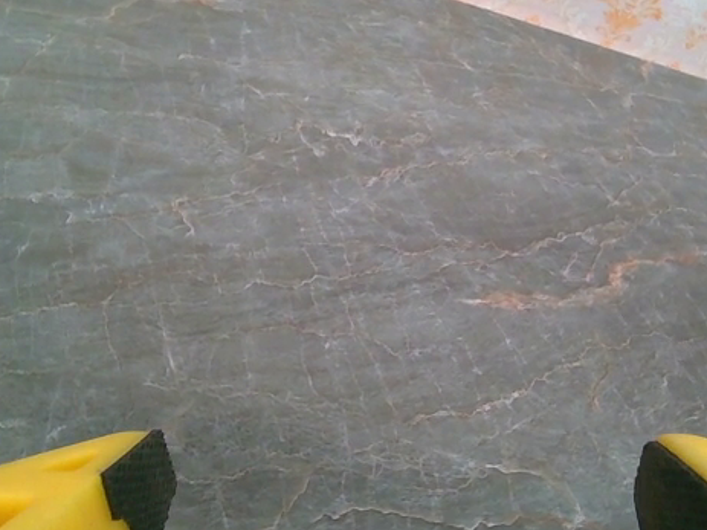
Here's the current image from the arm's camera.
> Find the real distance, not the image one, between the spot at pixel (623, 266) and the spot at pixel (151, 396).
Estimated: 25.1 centimetres.
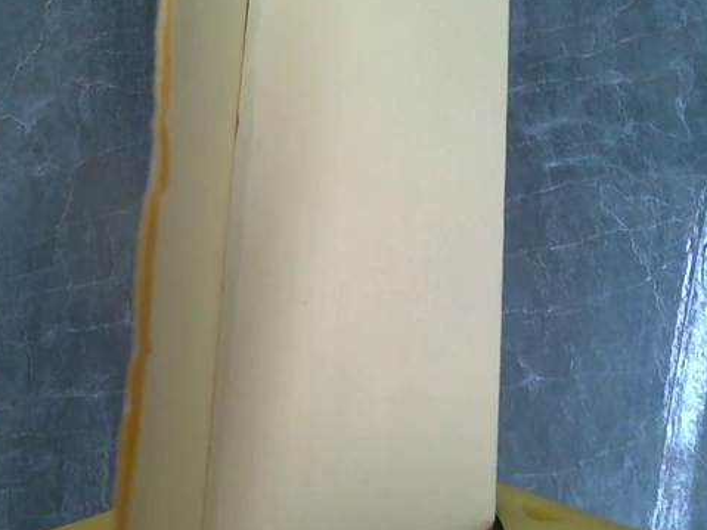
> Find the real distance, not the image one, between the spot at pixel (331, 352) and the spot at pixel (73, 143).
Estimated: 16.6 centimetres.
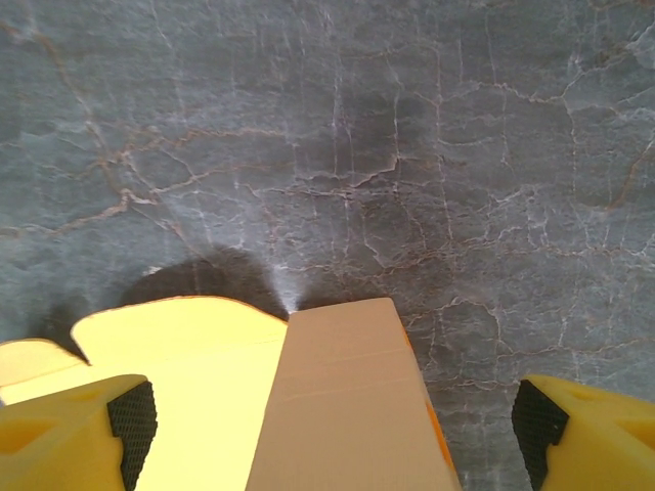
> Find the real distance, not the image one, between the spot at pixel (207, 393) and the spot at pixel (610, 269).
Estimated: 17.1 centimetres.
